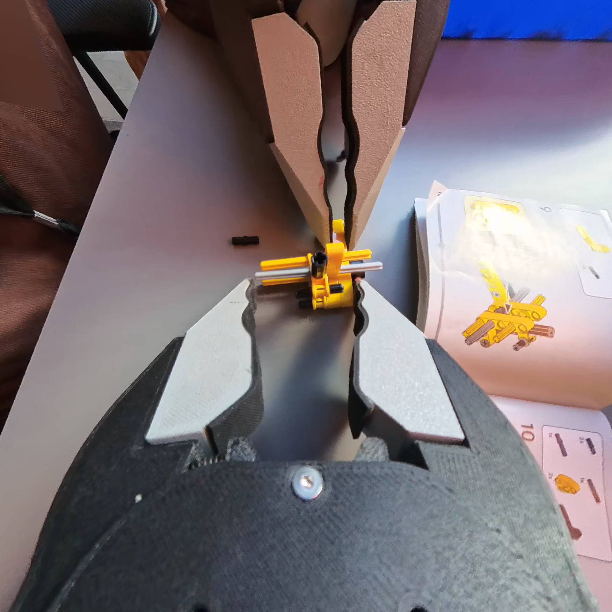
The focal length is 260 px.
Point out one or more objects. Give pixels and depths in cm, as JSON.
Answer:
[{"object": "brown chair", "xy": [40, 165], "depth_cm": 19.2}, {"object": "assembly", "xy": [331, 291], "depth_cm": 13.9}, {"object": "loose black pin", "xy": [245, 240], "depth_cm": 15.9}]

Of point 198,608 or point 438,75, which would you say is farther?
point 438,75

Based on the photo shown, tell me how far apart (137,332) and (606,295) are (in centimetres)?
24.3

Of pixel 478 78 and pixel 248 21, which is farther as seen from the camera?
pixel 478 78

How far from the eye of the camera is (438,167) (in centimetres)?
17.5

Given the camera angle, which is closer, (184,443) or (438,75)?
(184,443)

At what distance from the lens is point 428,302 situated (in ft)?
0.40

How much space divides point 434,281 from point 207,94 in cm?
21.3

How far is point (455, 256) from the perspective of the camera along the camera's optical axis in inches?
5.11

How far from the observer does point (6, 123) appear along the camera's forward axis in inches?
6.68

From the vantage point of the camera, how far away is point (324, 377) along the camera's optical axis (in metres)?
0.14

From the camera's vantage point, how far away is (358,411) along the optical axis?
0.241 ft

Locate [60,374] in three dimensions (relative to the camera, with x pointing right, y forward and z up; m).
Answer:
(-0.139, 0.145, -0.038)

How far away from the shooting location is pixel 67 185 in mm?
213

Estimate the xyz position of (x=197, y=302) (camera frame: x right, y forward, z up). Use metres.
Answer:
(-0.065, 0.154, 0.002)

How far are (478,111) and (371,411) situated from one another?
23.2 centimetres

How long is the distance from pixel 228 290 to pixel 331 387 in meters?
0.08

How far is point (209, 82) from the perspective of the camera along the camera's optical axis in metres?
0.20
